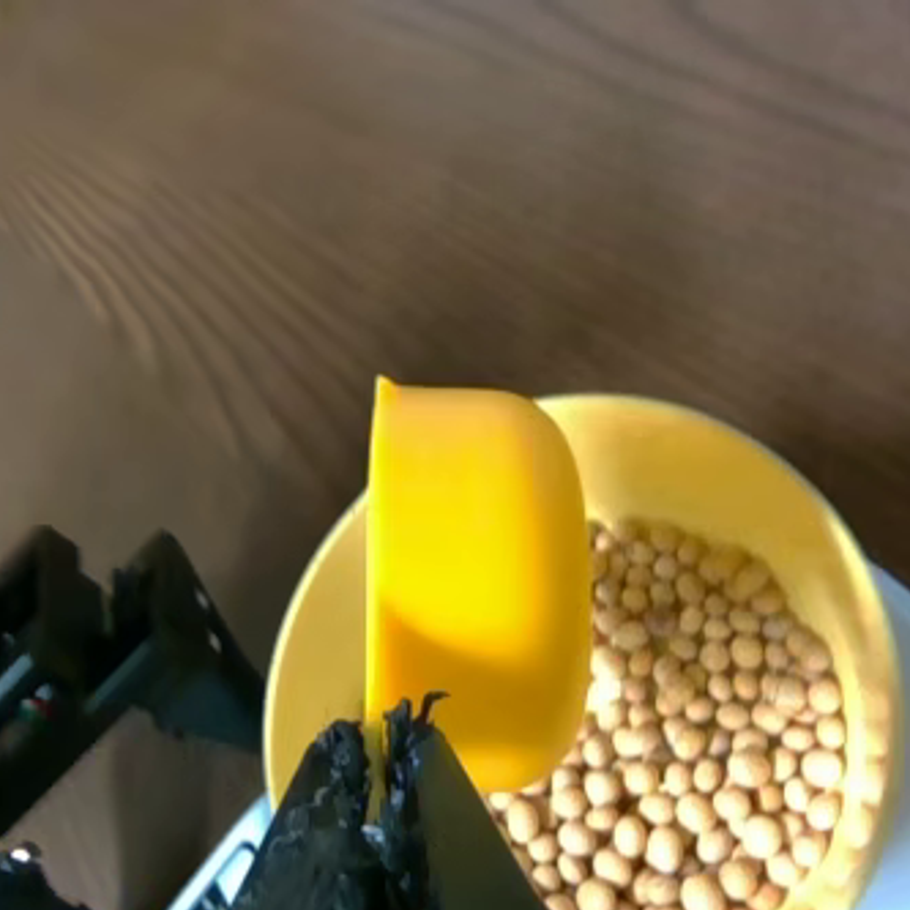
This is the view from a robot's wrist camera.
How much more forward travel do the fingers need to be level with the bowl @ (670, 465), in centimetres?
About 8.8 cm, forward only.

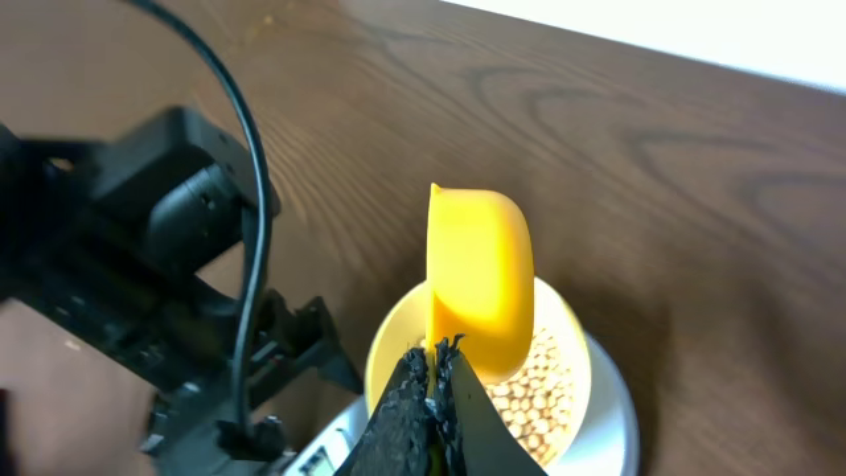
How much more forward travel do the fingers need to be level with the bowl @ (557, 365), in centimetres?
About 11.1 cm, forward only.

